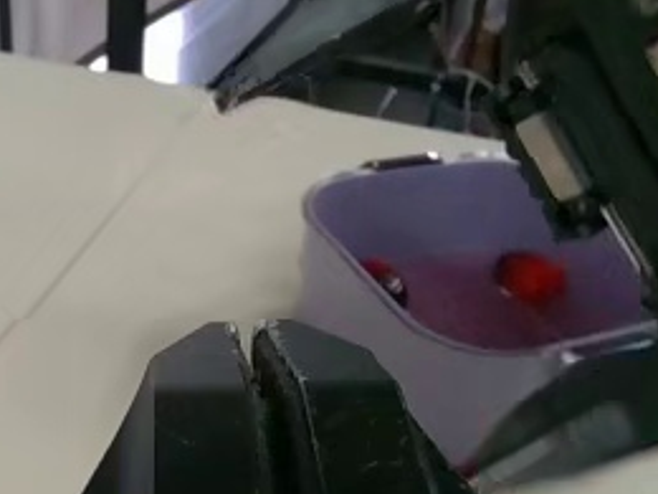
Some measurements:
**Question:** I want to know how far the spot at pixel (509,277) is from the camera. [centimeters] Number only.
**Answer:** 51.1

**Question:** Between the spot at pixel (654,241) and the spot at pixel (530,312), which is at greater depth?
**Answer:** spot at pixel (530,312)

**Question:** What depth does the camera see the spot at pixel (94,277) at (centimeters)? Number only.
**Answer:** 51.1

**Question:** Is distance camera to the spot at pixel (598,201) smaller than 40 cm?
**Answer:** yes

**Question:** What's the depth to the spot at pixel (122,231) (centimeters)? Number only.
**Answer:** 55.1

